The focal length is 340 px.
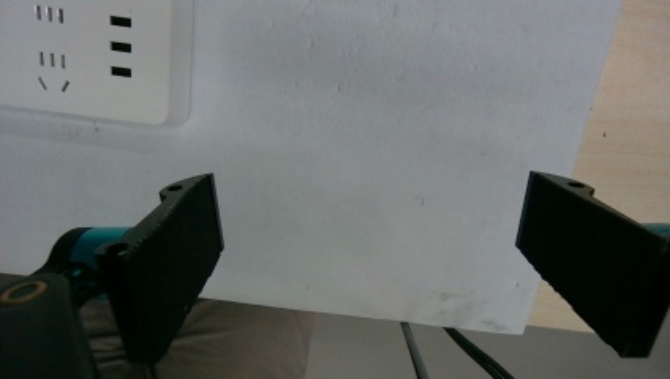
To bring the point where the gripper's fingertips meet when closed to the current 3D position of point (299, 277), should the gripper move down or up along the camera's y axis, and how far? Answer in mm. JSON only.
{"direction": "down", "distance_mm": 57}

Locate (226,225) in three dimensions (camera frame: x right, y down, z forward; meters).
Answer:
(-0.078, 0.025, 0.251)

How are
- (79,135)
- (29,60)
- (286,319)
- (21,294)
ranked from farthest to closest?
(286,319), (79,135), (29,60), (21,294)

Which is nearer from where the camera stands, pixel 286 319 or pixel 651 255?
pixel 651 255

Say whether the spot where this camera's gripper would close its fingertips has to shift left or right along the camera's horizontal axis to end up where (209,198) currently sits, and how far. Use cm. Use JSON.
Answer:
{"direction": "left", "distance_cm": 4.4}

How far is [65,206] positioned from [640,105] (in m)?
0.42

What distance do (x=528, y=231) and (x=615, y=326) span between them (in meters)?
0.03

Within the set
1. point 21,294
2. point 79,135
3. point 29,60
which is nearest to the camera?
point 21,294

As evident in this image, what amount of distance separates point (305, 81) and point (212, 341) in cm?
34.0

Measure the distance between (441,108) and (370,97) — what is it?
48 millimetres

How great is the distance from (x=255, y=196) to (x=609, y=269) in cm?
20.8

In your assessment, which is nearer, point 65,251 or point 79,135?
point 65,251

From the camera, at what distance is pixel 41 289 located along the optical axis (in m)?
0.06

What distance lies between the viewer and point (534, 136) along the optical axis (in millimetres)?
233

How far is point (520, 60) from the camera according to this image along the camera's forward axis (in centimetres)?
22.3

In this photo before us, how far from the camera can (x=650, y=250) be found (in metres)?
0.07

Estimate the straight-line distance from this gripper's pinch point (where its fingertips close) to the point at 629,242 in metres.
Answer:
0.07

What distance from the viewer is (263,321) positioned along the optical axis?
0.41 meters

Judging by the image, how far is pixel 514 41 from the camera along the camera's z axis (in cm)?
22.1

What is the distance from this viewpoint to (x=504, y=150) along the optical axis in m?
0.23

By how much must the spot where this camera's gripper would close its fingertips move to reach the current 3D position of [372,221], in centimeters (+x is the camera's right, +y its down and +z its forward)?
(1.9, 1.5, 13.5)

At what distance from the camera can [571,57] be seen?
22.2 cm

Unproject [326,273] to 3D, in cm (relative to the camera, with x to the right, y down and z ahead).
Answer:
(-0.6, 6.3, 25.7)

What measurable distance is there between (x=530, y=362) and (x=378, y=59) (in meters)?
0.99

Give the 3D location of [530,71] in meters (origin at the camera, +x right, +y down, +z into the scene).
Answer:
(0.129, -0.078, 0.224)

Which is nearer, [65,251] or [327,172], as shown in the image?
[65,251]

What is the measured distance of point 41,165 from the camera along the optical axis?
24.3cm
